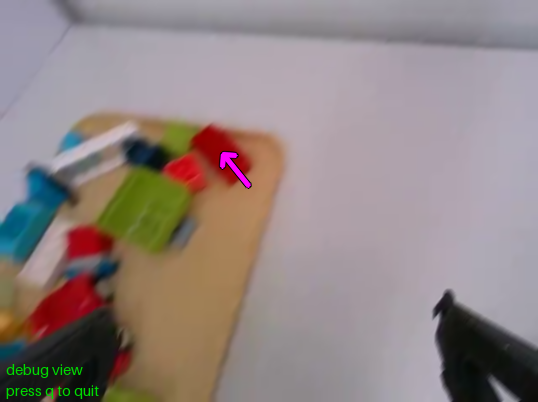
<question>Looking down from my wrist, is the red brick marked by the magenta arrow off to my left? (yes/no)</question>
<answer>Yes.</answer>
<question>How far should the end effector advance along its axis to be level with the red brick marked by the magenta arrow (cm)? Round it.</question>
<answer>Estimated 25cm.</answer>
